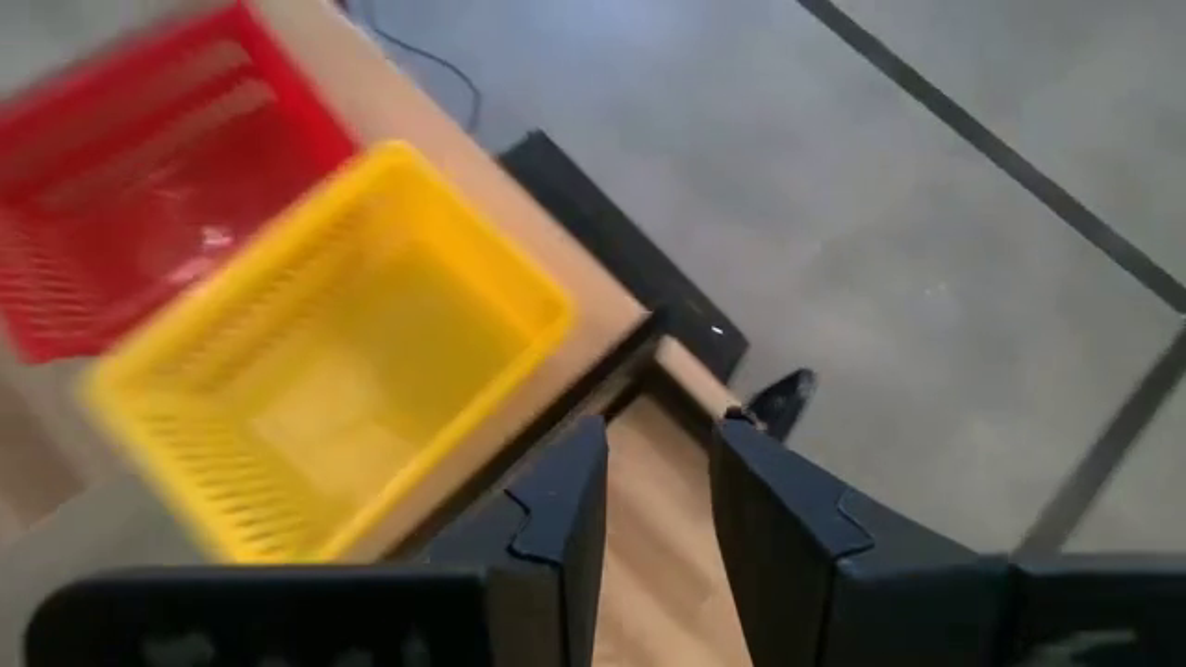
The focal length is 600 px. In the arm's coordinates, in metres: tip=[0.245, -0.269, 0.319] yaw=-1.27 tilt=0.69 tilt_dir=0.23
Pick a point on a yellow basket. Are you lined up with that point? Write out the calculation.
Yellow basket: pixel (302, 386)
Going straight down, the gripper lands at: (604, 500)
Offset right in the image ≈ -0.142 m
Offset up in the image ≈ 0.050 m
Image right, in the arm's axes = (cos(yaw), sin(yaw)) = (cos(-1.27), sin(-1.27)) = (0.296, -0.955)
Image up, in the arm's axes = (-sin(yaw), cos(yaw)) = (0.955, 0.296)
Move = offset right × image right + offset up × image up = -0.142 × (0.296, -0.955) + 0.050 × (0.955, 0.296) = (0.006, 0.150) m
Target = tip + move = (0.245, -0.269) + (0.006, 0.150) = (0.251, -0.119) m
Distance to move = √(0.006² + 0.150²) = 0.150 m
Lined up (within 0.02 m)? 0.150 ≥ 0.02, so no
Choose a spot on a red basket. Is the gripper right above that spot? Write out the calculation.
Red basket: pixel (175, 139)
Going straight down, the gripper lands at: (604, 500)
Offset right in the image ≈ -0.236 m
Offset up in the image ≈ 0.190 m
Image right, in the arm's axes = (cos(yaw), sin(yaw)) = (cos(-1.27), sin(-1.27)) = (0.296, -0.955)
Image up, in the arm's axes = (-sin(yaw), cos(yaw)) = (0.955, 0.296)
Move = offset right × image right + offset up × image up = -0.236 × (0.296, -0.955) + 0.190 × (0.955, 0.296) = (0.112, 0.282) m
Target = tip + move = (0.245, -0.269) + (0.112, 0.282) = (0.357, 0.013) m
Distance to move = √(0.112² + 0.282²) = 0.303 m
Lined up (within 0.02 m)? 0.303 ≥ 0.02, so no
